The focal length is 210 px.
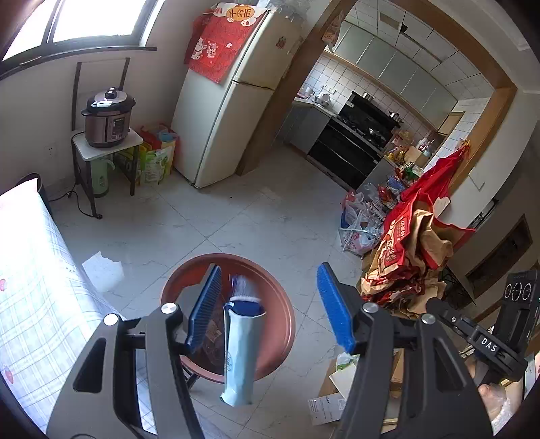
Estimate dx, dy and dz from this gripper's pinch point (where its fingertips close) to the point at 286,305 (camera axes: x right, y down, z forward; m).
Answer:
(0.032, 0.147, 0.267)

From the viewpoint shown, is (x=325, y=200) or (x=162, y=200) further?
(x=325, y=200)

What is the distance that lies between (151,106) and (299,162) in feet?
6.829

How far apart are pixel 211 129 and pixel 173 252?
0.796 m

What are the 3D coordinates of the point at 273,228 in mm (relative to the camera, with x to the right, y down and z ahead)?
(25, 89, 1642)

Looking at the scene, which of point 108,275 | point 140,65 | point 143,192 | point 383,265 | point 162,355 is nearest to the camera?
point 162,355

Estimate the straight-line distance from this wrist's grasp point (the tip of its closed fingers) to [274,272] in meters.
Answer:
1.253

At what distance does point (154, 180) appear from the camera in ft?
4.308

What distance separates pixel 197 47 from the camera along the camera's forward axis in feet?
3.169

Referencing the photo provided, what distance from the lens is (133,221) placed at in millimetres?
1074

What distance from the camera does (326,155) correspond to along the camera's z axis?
2873 mm

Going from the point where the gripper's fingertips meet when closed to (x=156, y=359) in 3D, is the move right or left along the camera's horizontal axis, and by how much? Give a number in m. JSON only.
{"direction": "left", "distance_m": 0.039}

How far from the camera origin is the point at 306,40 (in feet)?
3.647

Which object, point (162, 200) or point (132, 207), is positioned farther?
point (162, 200)

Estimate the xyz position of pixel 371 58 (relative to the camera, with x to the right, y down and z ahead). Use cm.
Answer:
(144.6, -227.8, 207.1)

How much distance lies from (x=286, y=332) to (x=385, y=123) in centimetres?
328.8

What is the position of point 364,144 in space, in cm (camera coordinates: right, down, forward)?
(129.6, -99.8, 254.6)

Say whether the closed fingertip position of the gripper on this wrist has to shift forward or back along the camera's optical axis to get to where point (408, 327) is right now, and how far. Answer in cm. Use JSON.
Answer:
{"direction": "back", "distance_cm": 7.0}

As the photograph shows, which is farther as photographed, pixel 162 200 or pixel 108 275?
pixel 162 200

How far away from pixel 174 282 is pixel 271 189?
5.668 ft

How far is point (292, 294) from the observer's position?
4.162ft

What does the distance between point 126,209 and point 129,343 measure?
135.5 cm

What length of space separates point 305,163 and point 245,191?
143.8 centimetres

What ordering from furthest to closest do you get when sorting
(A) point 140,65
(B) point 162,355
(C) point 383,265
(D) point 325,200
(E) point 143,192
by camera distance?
(D) point 325,200, (E) point 143,192, (A) point 140,65, (C) point 383,265, (B) point 162,355

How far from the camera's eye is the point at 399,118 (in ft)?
8.112

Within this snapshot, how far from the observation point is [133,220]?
1.079m

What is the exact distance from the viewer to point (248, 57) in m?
0.902
